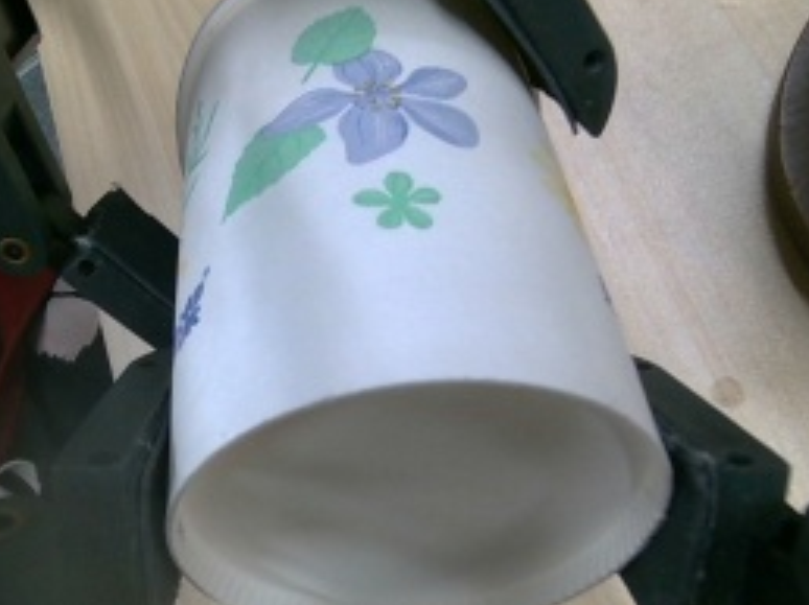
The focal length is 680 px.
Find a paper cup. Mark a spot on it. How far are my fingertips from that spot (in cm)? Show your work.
Where the fingertips would meet: at (378, 390), depth ≈ 11.2 cm
Paper cup: at (337, 268), depth ≈ 5.8 cm
Forward = object depth − fingertip depth = 5.8 − 11.2 = -5.4 cm
Right of the fingertips ≈ -0.8 cm
Down from the fingertips ≈ -1.4 cm
Distance = √(forward² + right² + down²) = √((-5.4)² + (-0.8)² + (-1.4)²) = 5.6 cm
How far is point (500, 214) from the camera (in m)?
0.061
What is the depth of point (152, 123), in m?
0.225
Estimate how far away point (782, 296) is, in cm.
14.4
